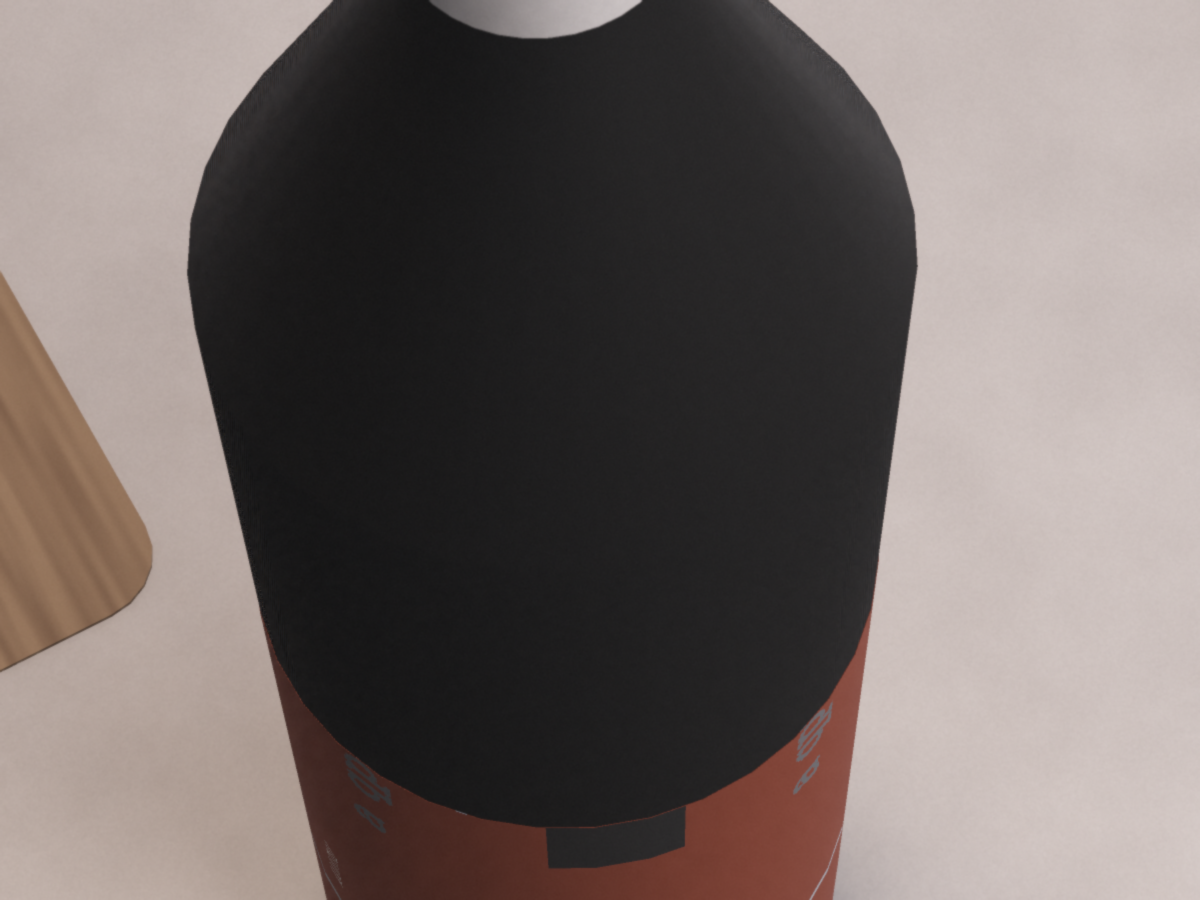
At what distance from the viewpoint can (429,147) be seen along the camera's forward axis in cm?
35.4

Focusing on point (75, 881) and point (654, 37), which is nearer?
point (654, 37)

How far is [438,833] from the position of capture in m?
0.459

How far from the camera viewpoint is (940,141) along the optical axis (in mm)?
687

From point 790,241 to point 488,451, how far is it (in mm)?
41

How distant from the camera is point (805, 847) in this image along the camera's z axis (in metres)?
0.500

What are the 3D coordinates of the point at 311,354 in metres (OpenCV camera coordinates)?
(-0.033, -0.011, 0.377)

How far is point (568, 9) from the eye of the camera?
33.6 cm

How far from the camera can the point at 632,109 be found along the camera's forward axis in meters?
0.351

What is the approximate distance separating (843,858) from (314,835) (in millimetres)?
125

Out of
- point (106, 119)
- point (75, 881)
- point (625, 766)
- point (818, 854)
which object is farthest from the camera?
point (106, 119)

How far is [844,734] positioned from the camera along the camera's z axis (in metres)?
0.483

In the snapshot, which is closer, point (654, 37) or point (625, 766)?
point (654, 37)

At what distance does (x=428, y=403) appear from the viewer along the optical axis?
371 mm

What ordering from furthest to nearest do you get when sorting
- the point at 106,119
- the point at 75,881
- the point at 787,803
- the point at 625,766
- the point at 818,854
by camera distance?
the point at 106,119 > the point at 75,881 > the point at 818,854 > the point at 787,803 > the point at 625,766

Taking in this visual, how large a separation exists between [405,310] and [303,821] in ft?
0.872

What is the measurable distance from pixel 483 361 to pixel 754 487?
0.122ft

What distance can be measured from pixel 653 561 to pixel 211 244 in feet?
0.213

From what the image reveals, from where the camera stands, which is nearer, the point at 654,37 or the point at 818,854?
the point at 654,37

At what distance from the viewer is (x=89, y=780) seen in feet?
2.035

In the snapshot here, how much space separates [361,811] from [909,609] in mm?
189

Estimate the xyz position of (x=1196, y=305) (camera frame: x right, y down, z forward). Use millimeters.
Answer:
(119, -29, 667)

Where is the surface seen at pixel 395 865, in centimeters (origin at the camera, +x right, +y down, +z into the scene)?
(-3.0, 6.0, 48.1)
